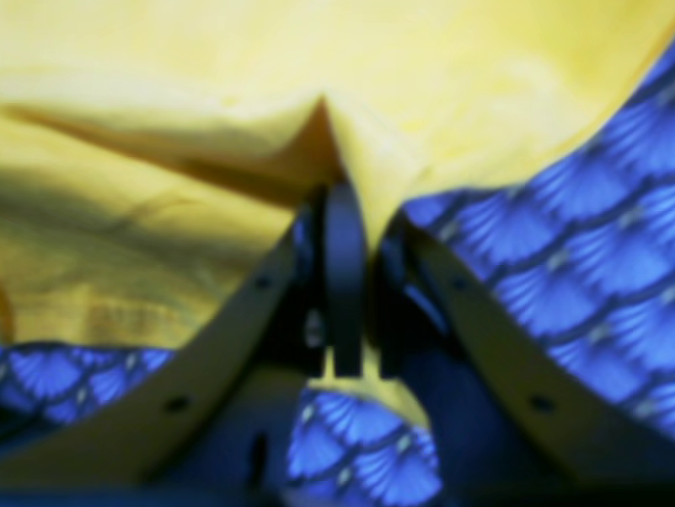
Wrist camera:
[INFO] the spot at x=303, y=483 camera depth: 7.3 in
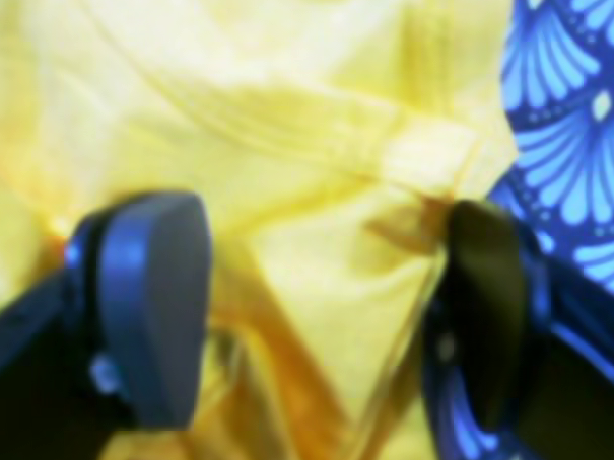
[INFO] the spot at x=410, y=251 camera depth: 3.9 in
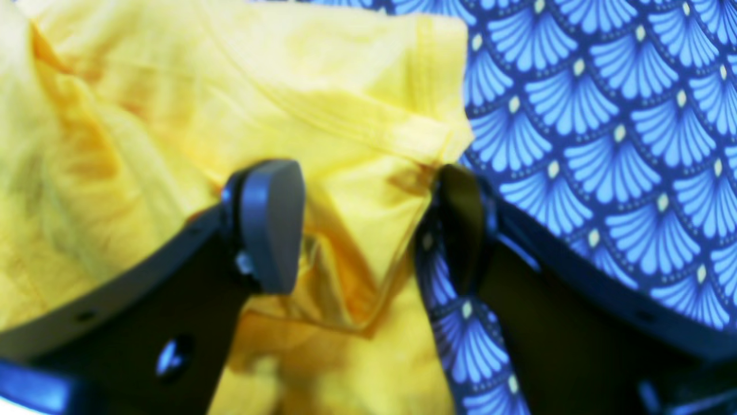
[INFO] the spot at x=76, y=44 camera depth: 4.3 in
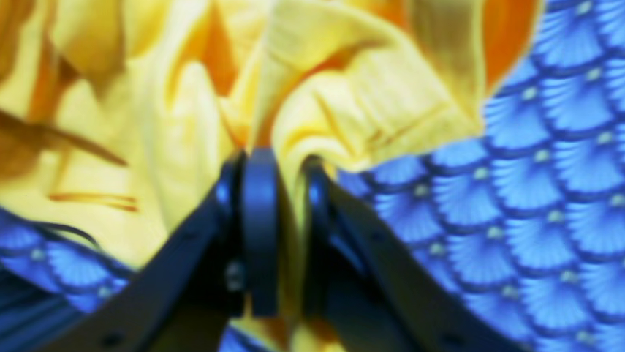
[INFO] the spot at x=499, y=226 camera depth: 7.5 in
